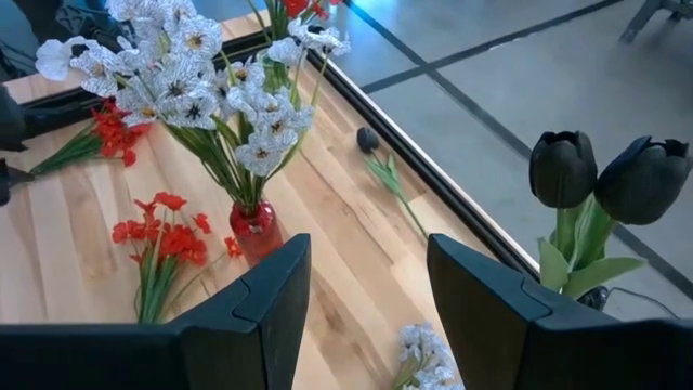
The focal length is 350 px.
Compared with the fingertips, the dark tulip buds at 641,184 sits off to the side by 14.3 cm right.
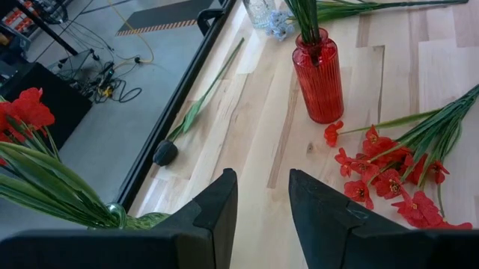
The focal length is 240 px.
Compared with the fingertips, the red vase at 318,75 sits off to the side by 7.7 cm right.
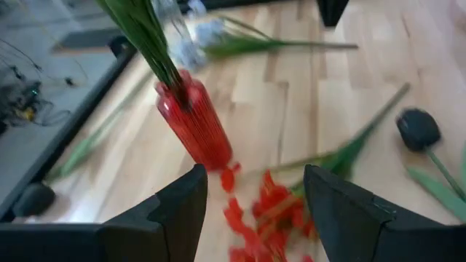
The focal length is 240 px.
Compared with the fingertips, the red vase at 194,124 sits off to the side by 5.2 cm left.
